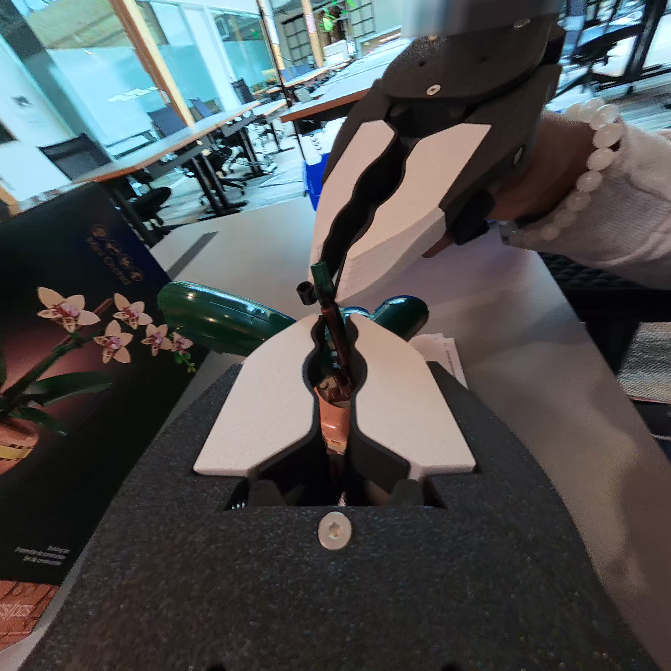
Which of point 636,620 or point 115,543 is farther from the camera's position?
point 636,620

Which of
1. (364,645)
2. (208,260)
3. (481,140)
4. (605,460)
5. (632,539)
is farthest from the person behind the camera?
(208,260)

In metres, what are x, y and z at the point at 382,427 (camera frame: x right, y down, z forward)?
(0.012, 0.024, 0.073)

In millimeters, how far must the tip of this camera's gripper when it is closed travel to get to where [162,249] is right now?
700

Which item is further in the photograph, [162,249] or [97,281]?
[162,249]

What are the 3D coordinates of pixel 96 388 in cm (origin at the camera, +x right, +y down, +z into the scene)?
(-18.9, 4.2, 22.3)

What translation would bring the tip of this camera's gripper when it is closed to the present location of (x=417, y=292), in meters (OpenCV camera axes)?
(0.092, -0.040, 0.175)

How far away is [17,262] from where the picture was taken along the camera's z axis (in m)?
0.18

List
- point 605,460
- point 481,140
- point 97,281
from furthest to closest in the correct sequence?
1. point 97,281
2. point 605,460
3. point 481,140

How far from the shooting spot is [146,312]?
0.27 meters

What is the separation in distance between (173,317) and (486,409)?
0.12 m

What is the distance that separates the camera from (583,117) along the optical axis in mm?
150

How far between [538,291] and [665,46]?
511.7 centimetres

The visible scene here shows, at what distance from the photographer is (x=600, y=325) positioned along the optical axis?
35.5cm

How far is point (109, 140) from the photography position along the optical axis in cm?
425.6

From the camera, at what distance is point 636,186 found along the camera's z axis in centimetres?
14.9

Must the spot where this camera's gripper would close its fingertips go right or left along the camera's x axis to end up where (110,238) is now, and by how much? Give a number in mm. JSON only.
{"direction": "left", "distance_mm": 190}

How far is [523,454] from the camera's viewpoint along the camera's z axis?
6.6cm

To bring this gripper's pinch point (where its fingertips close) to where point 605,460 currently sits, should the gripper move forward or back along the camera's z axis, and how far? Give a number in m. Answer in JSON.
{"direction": "forward", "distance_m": 0.023}

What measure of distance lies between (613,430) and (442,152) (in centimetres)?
19.8

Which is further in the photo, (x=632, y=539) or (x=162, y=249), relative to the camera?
(x=162, y=249)

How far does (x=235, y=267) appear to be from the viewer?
49.9 centimetres

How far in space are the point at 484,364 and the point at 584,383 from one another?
64 mm

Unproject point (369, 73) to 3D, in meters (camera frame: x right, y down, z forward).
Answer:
(0.207, -1.609, 1.729)

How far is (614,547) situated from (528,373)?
109 mm

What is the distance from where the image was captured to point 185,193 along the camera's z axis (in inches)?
172.54

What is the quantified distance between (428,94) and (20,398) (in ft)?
0.96
